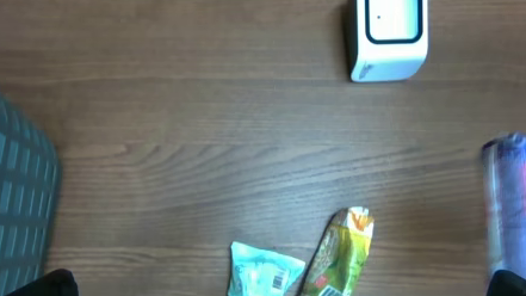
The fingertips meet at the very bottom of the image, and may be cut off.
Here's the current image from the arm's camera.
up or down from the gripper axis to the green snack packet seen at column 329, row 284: down
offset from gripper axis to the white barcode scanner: 131 mm to the right and 18 mm up
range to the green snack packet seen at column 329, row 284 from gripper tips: 340 mm
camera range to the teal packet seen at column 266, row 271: 431 mm
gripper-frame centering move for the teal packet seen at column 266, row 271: 11 mm to the left and 233 mm down
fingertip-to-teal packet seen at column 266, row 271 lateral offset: 11 mm to the left
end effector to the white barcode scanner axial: 422 mm
